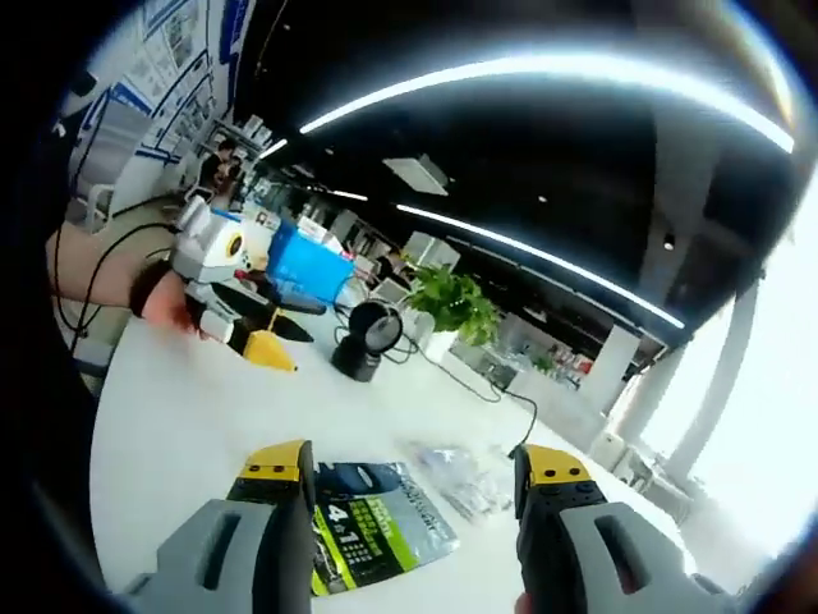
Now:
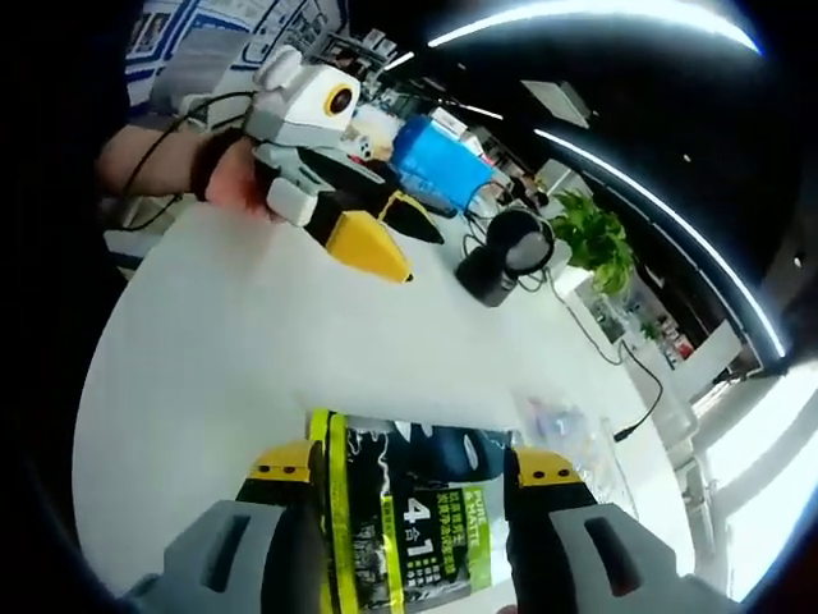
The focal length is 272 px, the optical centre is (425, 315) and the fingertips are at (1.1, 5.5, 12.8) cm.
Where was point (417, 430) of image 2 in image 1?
[323, 466]
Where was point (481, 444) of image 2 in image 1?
[372, 472]
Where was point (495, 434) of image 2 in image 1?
[381, 465]
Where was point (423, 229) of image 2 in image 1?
[298, 334]
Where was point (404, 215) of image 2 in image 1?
[284, 325]
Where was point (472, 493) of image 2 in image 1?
[373, 501]
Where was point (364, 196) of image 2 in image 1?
[258, 317]
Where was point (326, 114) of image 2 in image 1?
[227, 257]
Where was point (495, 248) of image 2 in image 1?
[356, 336]
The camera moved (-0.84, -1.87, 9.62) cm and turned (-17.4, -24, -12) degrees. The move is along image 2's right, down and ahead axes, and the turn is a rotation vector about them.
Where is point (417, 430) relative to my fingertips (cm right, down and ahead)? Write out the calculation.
Match in image 1: (323, 466)
Lens distortion: too large to triangulate
Depth ≈ 15.3 cm
Right of the camera ≈ -0.5 cm
Down from the camera ≈ 6.9 cm
Offset = (right, down, depth) - fingertips = (-0.5, 6.9, 15.3) - (1.1, 5.5, 12.8) = (-1.6, 1.4, 2.5) cm
Between the fingers? no
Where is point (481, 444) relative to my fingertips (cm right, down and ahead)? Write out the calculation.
Match in image 1: (372, 472)
Lens distortion: too large to triangulate
Depth ≈ 17.2 cm
Right of the camera ≈ 3.9 cm
Down from the camera ≈ 9.0 cm
Offset = (right, down, depth) - fingertips = (3.9, 9.0, 17.2) - (1.1, 5.5, 12.8) = (2.8, 3.5, 4.4) cm
Between the fingers? no
